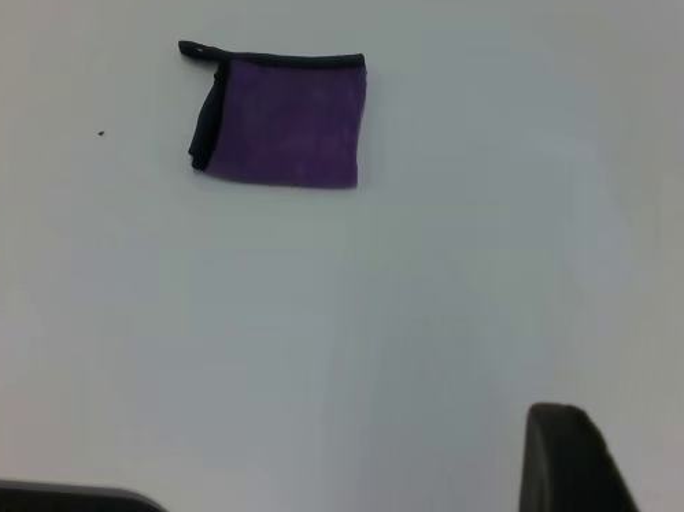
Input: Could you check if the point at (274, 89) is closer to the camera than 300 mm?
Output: No
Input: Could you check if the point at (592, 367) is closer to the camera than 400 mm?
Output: No
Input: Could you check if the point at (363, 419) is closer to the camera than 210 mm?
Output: No
